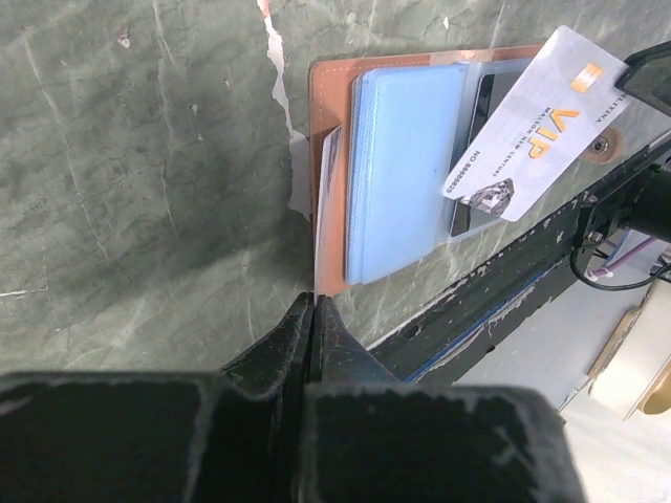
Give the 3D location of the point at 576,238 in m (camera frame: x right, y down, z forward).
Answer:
(0.223, -0.015, 0.376)

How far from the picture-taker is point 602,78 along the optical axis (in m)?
0.173

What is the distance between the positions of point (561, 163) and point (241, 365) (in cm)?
18.9

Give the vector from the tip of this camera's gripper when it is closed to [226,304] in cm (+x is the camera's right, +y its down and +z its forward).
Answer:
(-4.6, 0.2, 2.1)

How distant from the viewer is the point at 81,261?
12.7 centimetres

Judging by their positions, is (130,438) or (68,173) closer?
(130,438)

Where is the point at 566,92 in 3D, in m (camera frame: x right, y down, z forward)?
(0.101, -0.071, 0.178)

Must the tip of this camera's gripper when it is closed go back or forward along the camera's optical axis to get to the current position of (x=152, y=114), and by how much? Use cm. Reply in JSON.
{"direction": "back", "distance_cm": 2.8}

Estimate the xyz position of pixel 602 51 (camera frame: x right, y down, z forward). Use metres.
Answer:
(0.110, -0.083, 0.166)

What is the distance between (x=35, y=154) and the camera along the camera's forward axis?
10.8 centimetres

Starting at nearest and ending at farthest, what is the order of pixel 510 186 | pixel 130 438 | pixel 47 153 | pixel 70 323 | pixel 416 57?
pixel 130 438 → pixel 47 153 → pixel 70 323 → pixel 416 57 → pixel 510 186

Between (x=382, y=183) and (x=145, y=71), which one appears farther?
(x=382, y=183)

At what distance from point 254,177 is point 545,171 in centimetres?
14.6

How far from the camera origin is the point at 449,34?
17.8cm

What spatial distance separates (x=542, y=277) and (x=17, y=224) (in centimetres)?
37.3

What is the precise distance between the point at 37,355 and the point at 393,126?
150 millimetres

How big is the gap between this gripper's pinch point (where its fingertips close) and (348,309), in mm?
74

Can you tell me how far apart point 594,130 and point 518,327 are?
241mm

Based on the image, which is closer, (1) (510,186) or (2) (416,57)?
(2) (416,57)

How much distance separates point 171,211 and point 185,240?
1.2 centimetres

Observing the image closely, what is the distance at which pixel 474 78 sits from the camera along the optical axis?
0.188m

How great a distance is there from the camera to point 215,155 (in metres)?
0.139

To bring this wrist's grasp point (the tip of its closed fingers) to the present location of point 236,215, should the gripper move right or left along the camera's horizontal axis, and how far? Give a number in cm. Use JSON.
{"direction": "left", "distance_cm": 3.8}

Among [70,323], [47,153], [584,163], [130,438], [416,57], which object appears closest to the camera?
[130,438]

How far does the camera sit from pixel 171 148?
0.129 meters

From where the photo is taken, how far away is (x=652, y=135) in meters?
0.394

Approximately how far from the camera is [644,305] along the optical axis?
0.768 m
